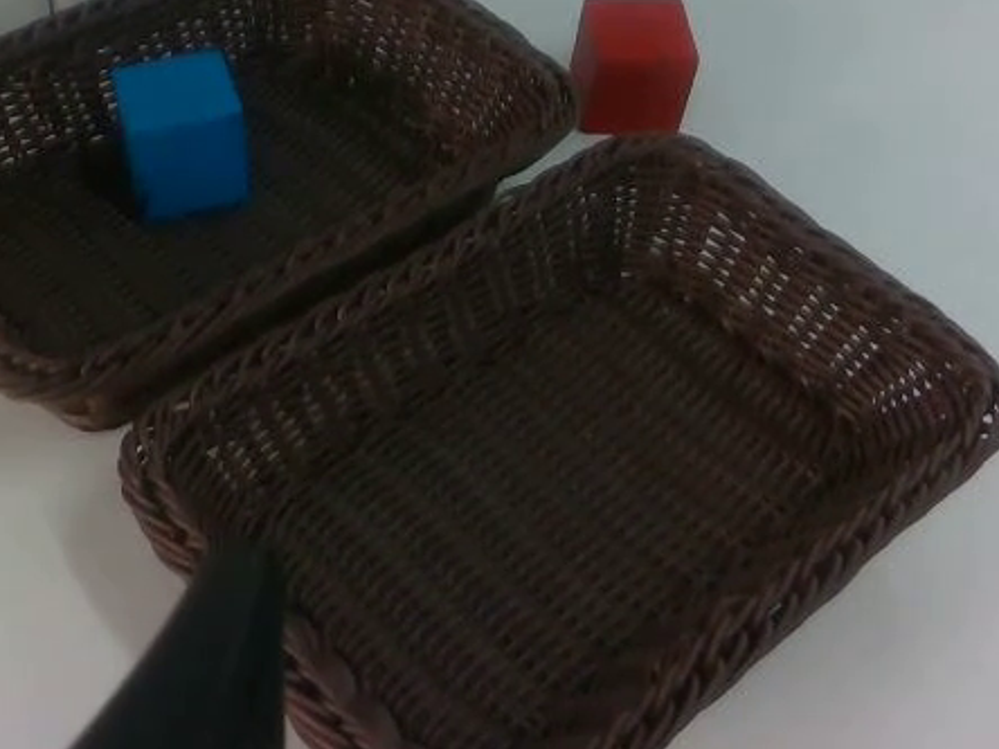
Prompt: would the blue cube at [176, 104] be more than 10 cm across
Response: No.

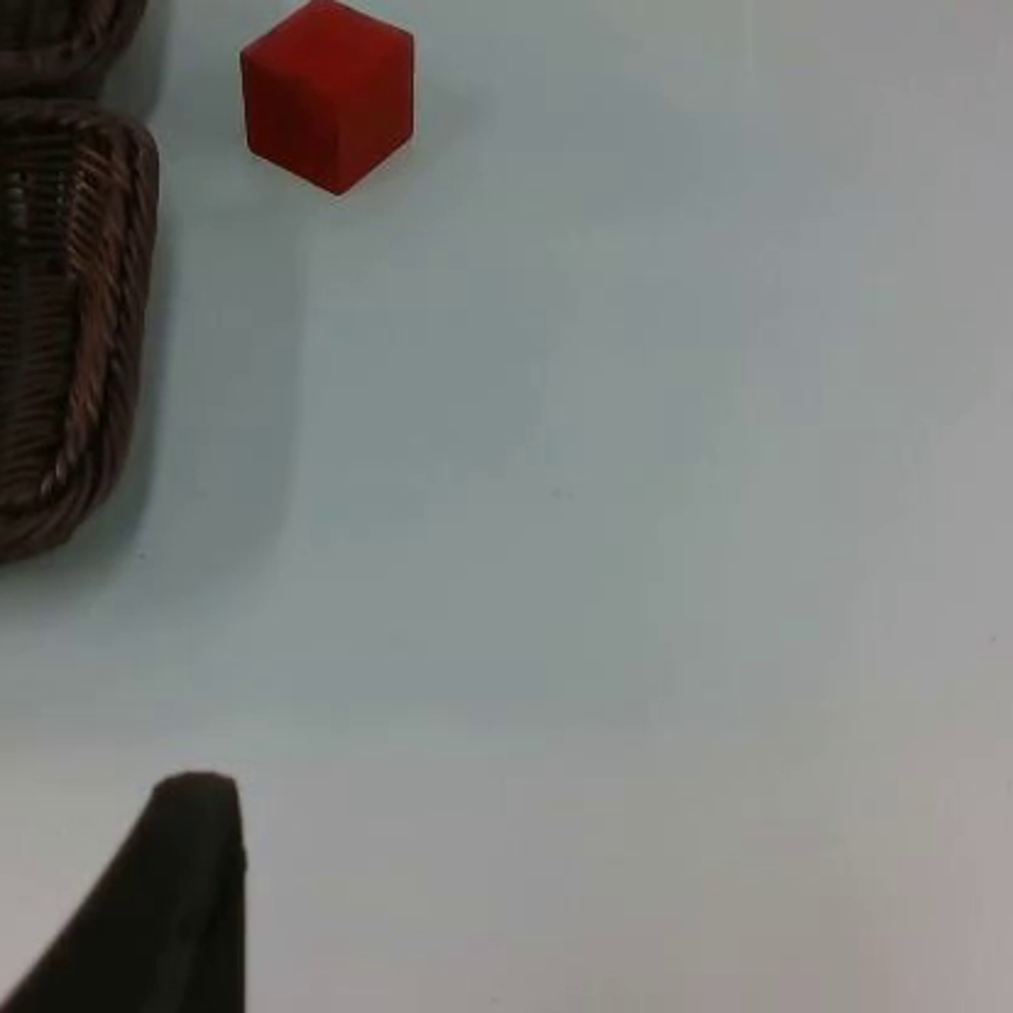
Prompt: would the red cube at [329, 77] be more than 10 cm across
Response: No.

